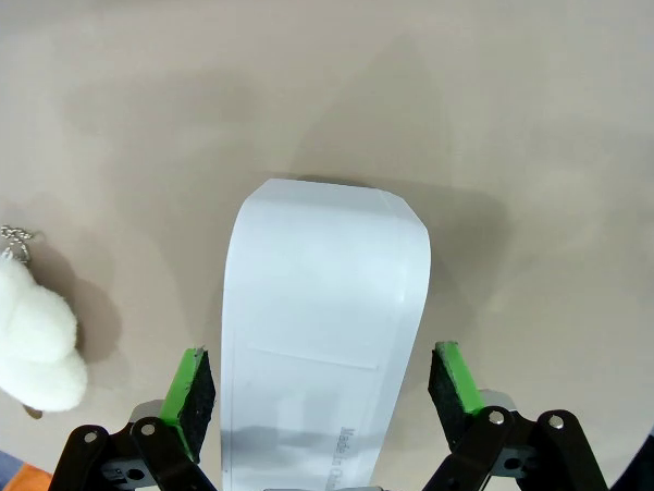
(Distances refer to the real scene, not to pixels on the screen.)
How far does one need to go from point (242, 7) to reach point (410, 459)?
0.234 metres

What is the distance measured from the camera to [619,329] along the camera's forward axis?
0.169 metres

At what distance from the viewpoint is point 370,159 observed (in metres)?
0.148

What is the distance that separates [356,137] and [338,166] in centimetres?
1.3

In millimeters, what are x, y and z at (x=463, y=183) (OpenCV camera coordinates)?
(54, -25, 150)

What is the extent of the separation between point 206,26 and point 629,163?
194mm

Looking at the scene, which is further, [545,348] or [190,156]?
[545,348]

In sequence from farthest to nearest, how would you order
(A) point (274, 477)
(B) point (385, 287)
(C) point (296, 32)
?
1. (C) point (296, 32)
2. (A) point (274, 477)
3. (B) point (385, 287)

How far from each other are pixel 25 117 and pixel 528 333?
0.263 m

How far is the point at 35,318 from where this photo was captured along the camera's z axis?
14.2 cm

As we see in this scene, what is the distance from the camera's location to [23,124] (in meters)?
0.142

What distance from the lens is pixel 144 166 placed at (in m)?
0.148

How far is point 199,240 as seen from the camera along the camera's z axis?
0.517 ft

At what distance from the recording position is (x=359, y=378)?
0.095 m

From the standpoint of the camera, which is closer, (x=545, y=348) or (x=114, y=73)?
(x=114, y=73)

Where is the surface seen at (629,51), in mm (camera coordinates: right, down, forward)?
(140, -90, 127)

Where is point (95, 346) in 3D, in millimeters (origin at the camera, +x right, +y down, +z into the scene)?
(-121, 53, 176)

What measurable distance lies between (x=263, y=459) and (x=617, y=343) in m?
0.192

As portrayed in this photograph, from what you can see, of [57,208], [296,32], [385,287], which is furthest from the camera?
[57,208]

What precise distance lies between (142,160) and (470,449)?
0.504 feet

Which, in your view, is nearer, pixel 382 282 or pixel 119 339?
pixel 382 282

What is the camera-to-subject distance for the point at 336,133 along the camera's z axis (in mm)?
144

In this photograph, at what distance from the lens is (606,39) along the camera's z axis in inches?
4.98
